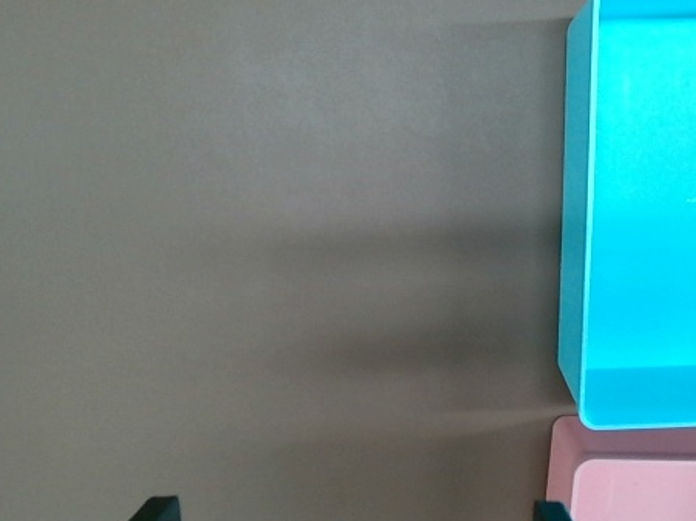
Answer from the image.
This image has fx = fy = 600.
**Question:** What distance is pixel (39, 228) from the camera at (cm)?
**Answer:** about 54 cm

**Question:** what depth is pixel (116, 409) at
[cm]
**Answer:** about 57 cm

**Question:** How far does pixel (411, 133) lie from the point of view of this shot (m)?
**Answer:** about 0.50 m

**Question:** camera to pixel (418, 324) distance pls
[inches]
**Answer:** about 21 in

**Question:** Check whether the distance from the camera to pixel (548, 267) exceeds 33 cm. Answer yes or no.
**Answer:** yes

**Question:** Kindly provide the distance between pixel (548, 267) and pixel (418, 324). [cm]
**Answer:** about 13 cm

